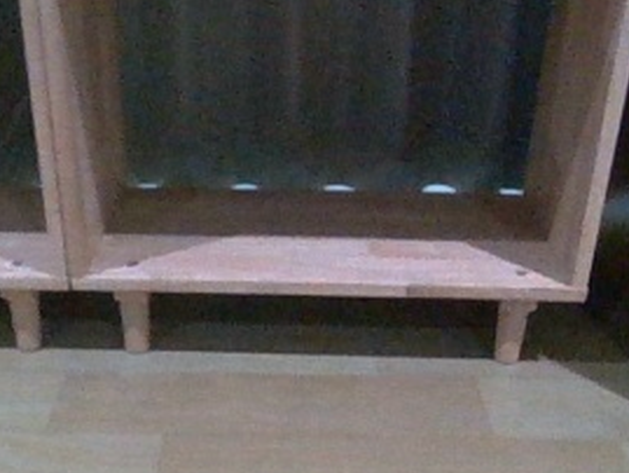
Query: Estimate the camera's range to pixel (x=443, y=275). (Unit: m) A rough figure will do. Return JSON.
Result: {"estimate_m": 1.13}
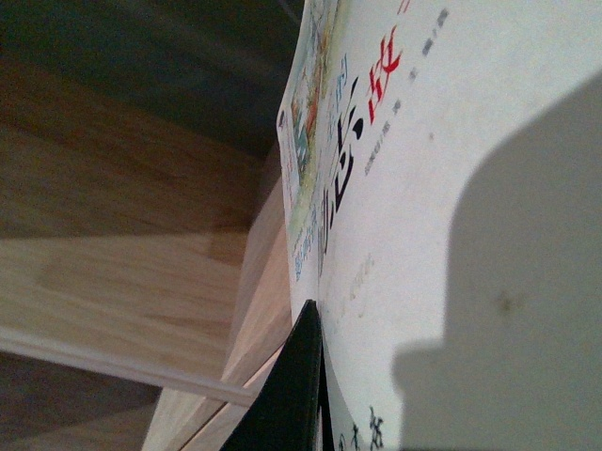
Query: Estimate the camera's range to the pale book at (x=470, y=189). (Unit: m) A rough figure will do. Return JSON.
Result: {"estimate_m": 0.05}
